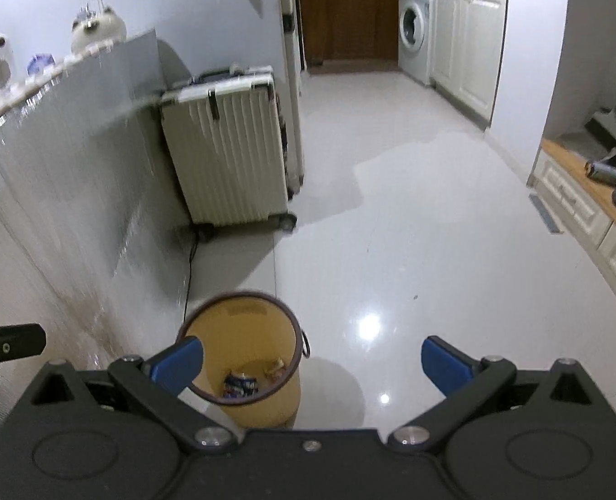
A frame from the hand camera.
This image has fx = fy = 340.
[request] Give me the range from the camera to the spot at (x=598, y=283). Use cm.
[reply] 89.7 centimetres
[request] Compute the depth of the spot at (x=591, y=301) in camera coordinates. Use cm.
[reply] 85.2 centimetres
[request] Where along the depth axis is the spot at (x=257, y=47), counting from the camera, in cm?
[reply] 94.3 centimetres
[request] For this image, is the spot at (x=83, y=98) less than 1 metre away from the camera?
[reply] yep
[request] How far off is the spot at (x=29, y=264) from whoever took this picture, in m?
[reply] 0.346 metres
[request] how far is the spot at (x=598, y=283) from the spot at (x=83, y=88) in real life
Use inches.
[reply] 63.0 inches
